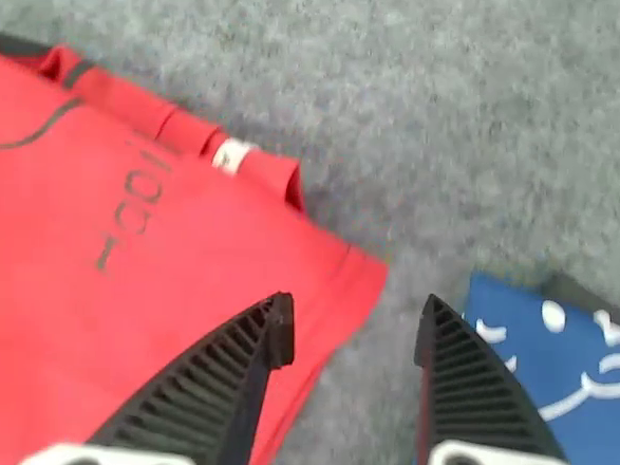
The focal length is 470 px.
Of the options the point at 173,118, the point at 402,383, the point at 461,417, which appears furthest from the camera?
the point at 402,383

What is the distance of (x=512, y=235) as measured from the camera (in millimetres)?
201

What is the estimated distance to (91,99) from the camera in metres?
0.179

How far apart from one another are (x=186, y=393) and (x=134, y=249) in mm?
98

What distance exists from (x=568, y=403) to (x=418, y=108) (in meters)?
0.130

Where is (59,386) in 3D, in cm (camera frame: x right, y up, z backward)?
(-9.8, -6.0, -19.1)

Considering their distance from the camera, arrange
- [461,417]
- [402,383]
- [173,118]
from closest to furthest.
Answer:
[461,417] → [173,118] → [402,383]

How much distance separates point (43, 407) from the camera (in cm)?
19.2

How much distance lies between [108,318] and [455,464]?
14.9cm

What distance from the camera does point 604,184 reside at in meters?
0.199

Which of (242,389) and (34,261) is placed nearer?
(242,389)

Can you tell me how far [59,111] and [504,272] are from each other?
18.2 cm

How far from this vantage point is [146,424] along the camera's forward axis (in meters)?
0.084

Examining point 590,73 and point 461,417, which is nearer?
point 461,417

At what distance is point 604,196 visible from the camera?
200 mm

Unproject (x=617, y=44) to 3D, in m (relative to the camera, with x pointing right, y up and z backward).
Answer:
(0.126, 0.077, -0.190)

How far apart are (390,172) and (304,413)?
11.1cm

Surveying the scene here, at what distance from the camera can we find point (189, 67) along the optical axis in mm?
185

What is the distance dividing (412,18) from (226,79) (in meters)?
0.077

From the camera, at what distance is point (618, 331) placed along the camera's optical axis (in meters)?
0.179

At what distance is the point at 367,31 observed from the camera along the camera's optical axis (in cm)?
18.6

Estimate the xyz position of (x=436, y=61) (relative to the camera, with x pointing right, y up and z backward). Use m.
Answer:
(0.051, 0.068, -0.189)
